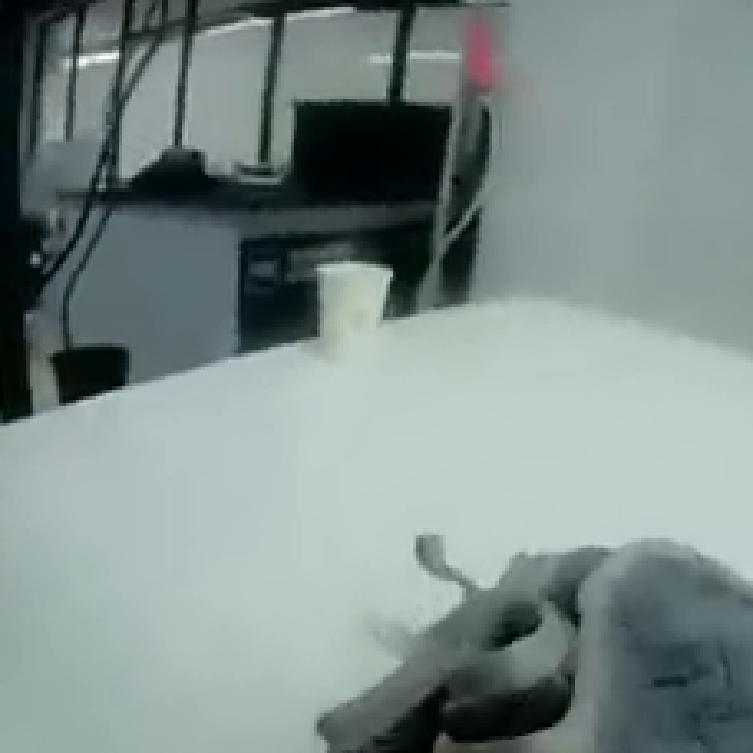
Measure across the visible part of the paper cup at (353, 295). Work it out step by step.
Actual size ~ 8.5 cm
Opposite edges: (353, 262), (353, 351)
Apparent size = 351 - 262 = 89 px
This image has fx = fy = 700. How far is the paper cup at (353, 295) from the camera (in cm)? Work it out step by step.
Depth = focal length * actual size / apparent size = 700 * 8.5 / 89 = 66.9 cm
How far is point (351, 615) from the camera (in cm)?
31.9
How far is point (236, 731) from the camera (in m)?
0.241
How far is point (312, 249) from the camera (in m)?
2.096
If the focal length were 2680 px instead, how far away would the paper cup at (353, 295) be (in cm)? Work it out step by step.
Depth = focal length * actual size / apparent size = 2680 * 8.5 / 89 = 256.0 cm
